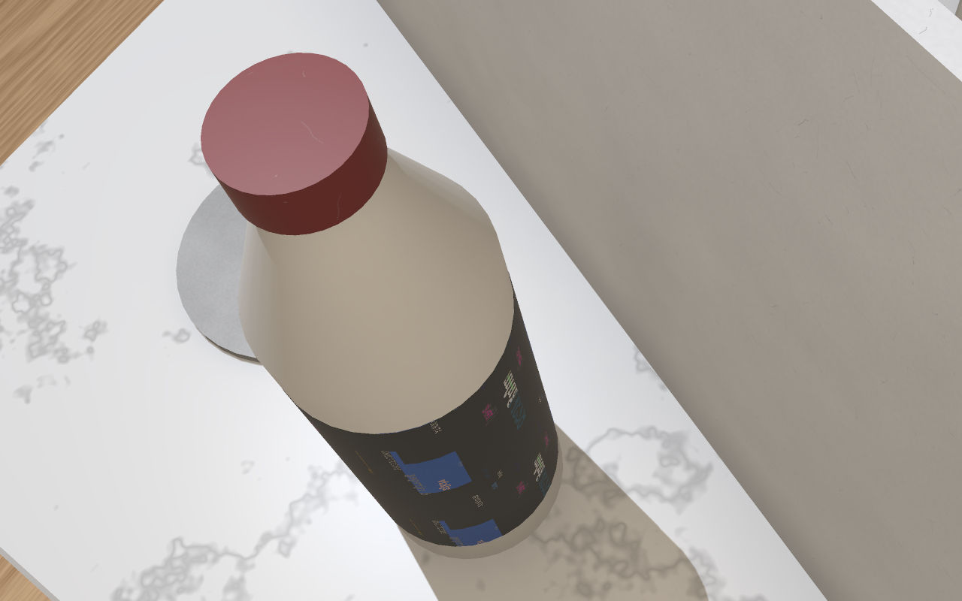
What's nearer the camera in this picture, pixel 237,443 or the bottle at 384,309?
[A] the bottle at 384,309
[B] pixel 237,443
[A] the bottle at 384,309
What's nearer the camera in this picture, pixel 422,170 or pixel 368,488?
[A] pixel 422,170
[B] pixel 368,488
[A] pixel 422,170
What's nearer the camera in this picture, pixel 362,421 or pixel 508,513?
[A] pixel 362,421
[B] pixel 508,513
[A] pixel 362,421
